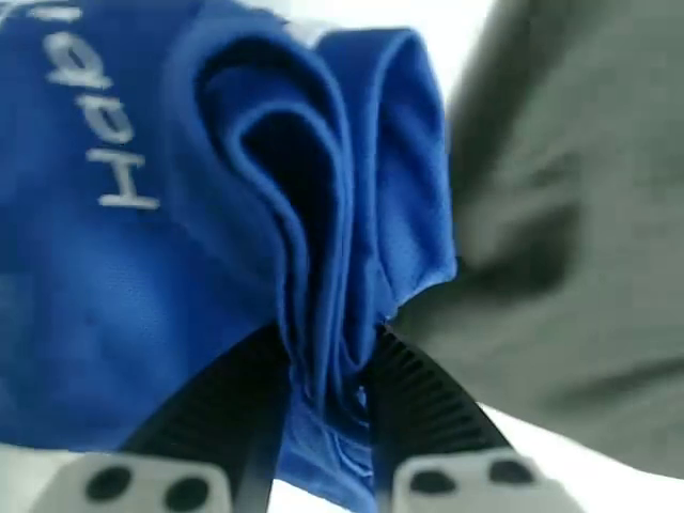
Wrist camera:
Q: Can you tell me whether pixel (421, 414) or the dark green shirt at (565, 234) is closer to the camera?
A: pixel (421, 414)
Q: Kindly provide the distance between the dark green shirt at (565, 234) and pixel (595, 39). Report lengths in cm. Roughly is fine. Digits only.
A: 6
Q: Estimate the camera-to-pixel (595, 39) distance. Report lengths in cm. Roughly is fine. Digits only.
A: 15
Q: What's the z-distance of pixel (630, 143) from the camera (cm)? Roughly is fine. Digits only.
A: 16
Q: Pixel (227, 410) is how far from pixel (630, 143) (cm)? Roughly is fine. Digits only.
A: 15
